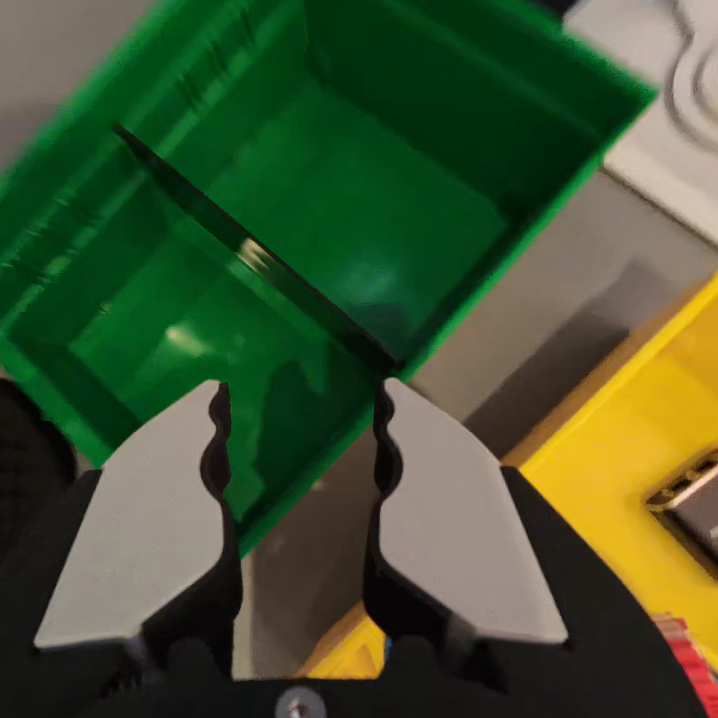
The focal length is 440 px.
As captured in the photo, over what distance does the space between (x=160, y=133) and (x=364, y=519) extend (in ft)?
0.847

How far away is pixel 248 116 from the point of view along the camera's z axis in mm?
303

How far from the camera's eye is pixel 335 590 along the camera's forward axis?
9.88 inches

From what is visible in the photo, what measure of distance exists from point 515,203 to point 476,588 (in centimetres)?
26.7

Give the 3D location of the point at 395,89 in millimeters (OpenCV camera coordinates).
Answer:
(18, -158, 289)

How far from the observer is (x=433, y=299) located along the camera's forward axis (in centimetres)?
29.2

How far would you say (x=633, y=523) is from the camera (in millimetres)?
256

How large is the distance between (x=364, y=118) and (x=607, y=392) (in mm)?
246

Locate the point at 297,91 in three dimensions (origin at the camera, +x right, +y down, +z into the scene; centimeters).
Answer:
(-4.7, -18.2, 32.6)

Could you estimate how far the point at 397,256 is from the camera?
0.299 m

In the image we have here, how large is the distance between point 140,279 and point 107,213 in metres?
0.053

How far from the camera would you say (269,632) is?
24.5 cm

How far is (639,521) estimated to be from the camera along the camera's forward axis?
0.256 meters

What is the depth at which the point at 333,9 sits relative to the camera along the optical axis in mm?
274

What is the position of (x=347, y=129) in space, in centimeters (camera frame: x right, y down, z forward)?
(-1.1, -15.2, 32.1)

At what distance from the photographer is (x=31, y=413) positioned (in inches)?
10.56
